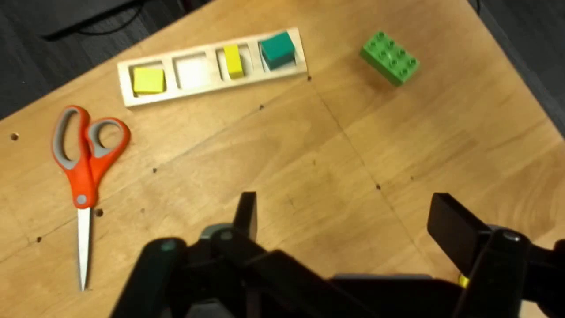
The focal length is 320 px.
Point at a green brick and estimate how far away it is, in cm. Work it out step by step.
Location: (390, 57)
Edges: (369, 39), (410, 77)
Span in the image = √((410 - 369)² + (77 - 39)²) = 56 px
Physical span ≈ 6.5 cm
Distance from the camera = focal length × physical span / span in the image = 320 × 6.5 / 56 = 37.1 cm
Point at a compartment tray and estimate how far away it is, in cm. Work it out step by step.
Location: (168, 74)
Edges: (120, 85), (304, 49)
Span in the image = √((304 - 120)² + (85 - 49)²) = 187 px
Physical span ≈ 21.5 cm
Distance from the camera = focal length × physical span / span in the image = 320 × 21.5 / 187 = 36.8 cm
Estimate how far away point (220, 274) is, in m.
0.113
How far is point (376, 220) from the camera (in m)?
0.374
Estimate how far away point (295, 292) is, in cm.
8.1
